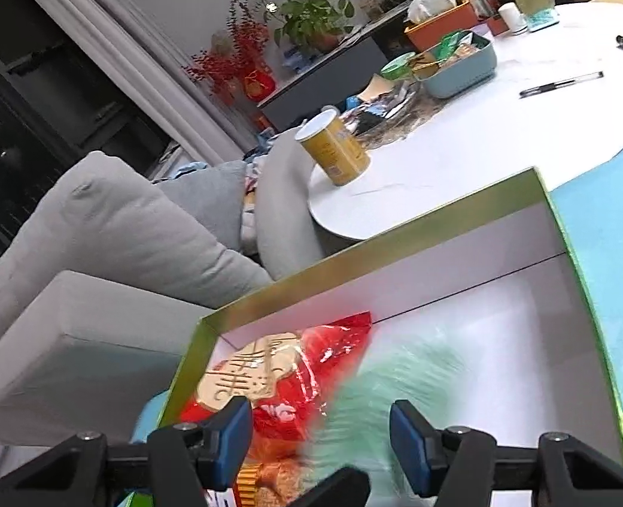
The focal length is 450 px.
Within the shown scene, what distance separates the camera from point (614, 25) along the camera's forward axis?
584 mm

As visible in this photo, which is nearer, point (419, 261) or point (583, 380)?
point (583, 380)

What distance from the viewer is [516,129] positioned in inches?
22.11

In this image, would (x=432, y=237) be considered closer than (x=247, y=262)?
Yes

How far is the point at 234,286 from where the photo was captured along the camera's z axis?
1.901ft

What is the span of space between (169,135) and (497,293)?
84.36 inches

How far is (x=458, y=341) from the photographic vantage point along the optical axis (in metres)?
0.258

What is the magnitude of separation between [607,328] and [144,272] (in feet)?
1.472

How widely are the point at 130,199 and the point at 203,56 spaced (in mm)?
2028

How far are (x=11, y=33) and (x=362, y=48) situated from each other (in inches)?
66.56

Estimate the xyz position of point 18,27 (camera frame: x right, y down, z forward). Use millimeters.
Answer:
(-1403, -1135, 1602)

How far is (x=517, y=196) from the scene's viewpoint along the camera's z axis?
231 millimetres

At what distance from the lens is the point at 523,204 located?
0.232 m

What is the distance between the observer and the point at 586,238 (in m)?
0.244

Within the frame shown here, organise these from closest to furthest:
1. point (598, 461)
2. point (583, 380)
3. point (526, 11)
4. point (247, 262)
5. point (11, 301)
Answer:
point (598, 461), point (583, 380), point (11, 301), point (247, 262), point (526, 11)

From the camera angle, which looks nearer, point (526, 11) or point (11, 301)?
point (11, 301)

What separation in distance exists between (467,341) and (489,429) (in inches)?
2.49

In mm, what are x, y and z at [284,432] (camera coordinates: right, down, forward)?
(-14, 93, 219)

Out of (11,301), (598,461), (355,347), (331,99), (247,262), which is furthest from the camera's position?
(331,99)

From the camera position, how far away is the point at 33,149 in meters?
1.546

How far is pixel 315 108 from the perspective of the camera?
2.169m

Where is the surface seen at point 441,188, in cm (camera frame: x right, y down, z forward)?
(17.3, -8.9, 57.5)

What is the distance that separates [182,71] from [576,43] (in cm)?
197.8
